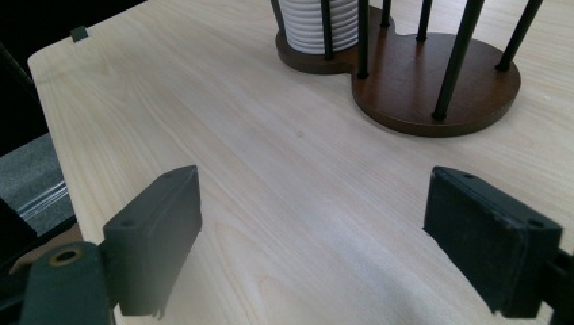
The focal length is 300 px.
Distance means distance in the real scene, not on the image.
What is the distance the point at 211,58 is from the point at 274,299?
0.800ft

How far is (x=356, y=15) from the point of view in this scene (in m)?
0.227

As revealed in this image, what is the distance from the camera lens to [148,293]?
66 millimetres

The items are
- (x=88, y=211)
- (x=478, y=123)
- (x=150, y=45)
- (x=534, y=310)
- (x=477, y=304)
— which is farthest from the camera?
(x=150, y=45)

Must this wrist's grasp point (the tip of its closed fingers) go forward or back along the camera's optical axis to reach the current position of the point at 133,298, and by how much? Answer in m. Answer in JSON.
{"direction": "back", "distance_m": 0.047}

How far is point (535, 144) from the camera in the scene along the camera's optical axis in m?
0.167

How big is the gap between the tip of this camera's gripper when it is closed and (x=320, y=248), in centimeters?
5.6

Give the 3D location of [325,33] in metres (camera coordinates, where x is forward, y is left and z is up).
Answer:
(0.222, -0.030, 0.097)

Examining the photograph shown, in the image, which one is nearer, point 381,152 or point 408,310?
point 408,310

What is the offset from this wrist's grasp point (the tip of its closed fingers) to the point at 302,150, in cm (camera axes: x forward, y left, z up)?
(8.4, -0.2, 1.4)

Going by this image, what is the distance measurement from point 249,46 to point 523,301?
0.293 meters

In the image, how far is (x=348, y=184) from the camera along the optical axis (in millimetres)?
173

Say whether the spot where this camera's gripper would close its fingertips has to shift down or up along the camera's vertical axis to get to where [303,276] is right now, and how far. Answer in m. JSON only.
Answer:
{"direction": "down", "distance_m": 0.050}

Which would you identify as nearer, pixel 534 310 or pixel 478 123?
pixel 534 310

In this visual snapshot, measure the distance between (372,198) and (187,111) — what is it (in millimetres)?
169

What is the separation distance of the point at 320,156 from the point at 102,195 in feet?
0.508

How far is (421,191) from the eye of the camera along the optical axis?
0.162m

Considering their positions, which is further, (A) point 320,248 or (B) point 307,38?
(B) point 307,38

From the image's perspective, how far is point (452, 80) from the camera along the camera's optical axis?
0.510 feet

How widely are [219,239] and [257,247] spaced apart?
24mm

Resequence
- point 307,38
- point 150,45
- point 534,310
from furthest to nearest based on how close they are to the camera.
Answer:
point 150,45, point 307,38, point 534,310

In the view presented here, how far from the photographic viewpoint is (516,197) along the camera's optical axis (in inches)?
5.90

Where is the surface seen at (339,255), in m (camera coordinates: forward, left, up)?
(0.148, -0.027, -0.047)

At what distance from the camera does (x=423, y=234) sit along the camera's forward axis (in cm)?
14.6

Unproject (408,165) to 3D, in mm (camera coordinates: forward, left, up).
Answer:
(174, -72, -2)

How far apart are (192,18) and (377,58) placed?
0.263m

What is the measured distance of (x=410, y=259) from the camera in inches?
5.51
